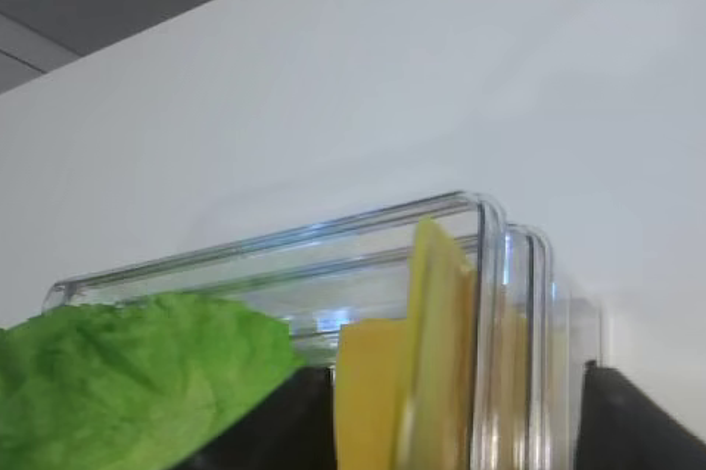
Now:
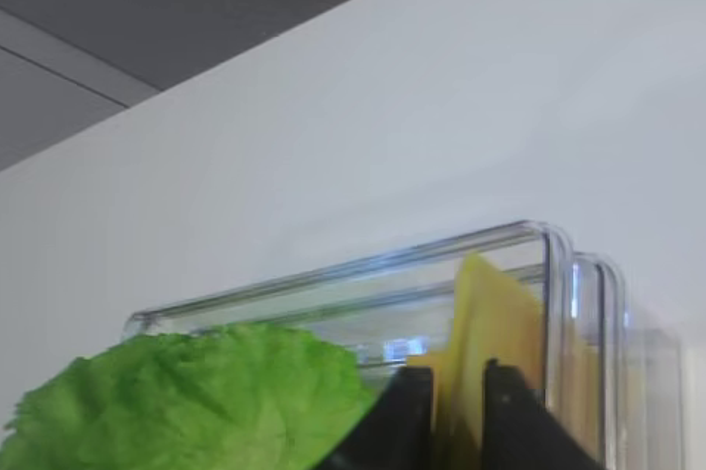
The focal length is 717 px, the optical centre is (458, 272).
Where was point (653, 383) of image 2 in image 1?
[578, 351]
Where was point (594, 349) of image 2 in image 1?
[523, 318]
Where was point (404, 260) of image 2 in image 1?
[338, 229]
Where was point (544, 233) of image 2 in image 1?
[479, 204]
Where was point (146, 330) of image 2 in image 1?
[69, 301]
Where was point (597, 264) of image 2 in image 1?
[528, 235]
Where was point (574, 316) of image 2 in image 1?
[505, 285]
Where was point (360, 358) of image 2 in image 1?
[292, 329]
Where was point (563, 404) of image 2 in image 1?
[493, 371]
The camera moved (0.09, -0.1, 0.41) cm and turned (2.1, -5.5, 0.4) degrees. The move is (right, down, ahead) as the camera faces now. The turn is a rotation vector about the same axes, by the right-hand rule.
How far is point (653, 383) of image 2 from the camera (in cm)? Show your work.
In image 1: (578, 351)
Lens distortion: small
Corrected for the turn = (578, 351) rotated by (-2.1, 5.5, -0.4) degrees = (652, 379)
Disparity in y = 379 − 383 = -4 px, too small to triangulate
Depth by eye ≈ 21.1 cm
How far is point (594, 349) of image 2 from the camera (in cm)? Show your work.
In image 1: (523, 318)
Lens distortion: small
Corrected for the turn = (523, 318) rotated by (-2.1, 5.5, -0.4) degrees = (594, 345)
Disparity in y = 345 − 349 = -4 px, too small to triangulate
Depth by eye ≈ 16.4 cm
